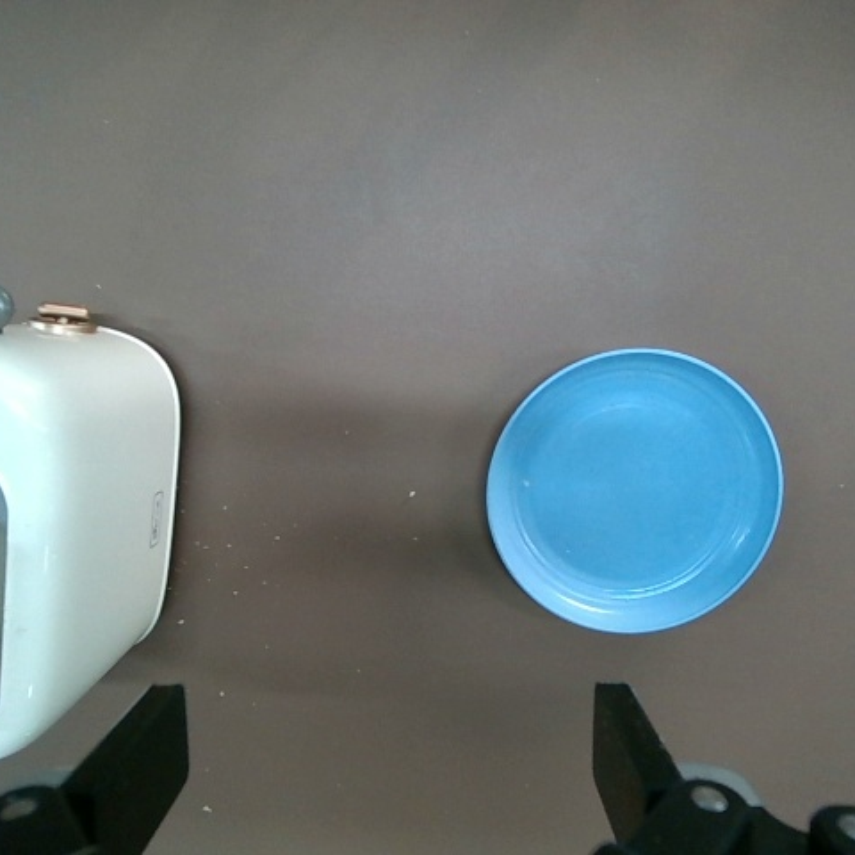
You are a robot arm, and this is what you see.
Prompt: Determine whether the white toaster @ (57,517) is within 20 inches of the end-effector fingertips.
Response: yes

